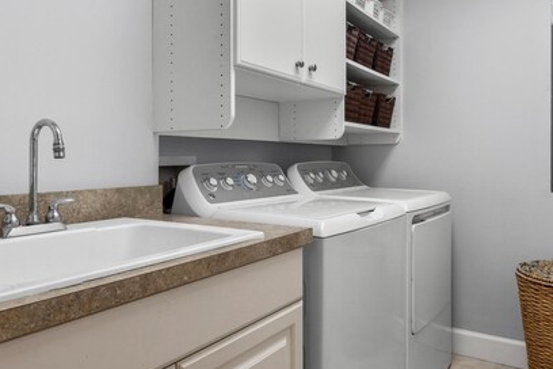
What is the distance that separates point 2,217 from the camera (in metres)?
1.29

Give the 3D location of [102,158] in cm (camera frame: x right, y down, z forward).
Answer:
(-57, -9, 157)

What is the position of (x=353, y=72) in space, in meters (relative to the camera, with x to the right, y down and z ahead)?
(0.41, -0.59, 2.40)

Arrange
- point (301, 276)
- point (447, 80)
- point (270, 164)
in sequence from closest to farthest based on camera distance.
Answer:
point (301, 276), point (270, 164), point (447, 80)

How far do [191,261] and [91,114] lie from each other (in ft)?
2.64

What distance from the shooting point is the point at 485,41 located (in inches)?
97.1

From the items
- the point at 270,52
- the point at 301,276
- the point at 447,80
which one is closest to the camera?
the point at 301,276

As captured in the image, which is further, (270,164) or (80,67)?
(270,164)

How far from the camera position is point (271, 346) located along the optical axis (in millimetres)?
1238

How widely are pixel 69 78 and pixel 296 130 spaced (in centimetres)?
110

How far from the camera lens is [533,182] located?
237 centimetres

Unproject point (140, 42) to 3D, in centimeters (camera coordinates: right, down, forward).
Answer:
(-49, -51, 168)

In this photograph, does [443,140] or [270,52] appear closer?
[270,52]

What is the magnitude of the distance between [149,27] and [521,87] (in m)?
1.90

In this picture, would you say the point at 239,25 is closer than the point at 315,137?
Yes

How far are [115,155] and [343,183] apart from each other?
1360mm

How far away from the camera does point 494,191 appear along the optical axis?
98.1 inches

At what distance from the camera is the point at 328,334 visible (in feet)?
4.69

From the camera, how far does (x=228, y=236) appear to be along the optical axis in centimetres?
119

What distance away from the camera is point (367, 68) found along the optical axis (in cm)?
238

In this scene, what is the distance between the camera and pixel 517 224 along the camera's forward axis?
2.43 meters

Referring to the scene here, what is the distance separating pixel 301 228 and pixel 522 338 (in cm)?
177

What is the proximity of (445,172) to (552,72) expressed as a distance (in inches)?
30.1
